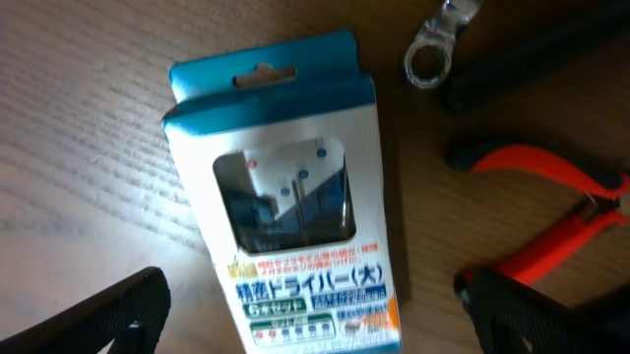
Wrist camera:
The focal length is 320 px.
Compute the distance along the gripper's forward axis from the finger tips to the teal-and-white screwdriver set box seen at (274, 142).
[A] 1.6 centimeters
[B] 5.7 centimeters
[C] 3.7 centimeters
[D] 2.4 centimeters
C
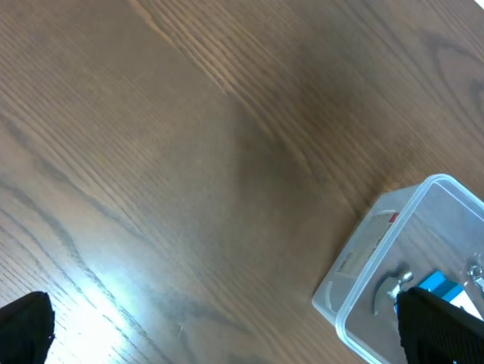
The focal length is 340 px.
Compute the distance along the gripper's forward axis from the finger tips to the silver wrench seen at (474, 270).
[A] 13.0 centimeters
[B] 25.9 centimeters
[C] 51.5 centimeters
B
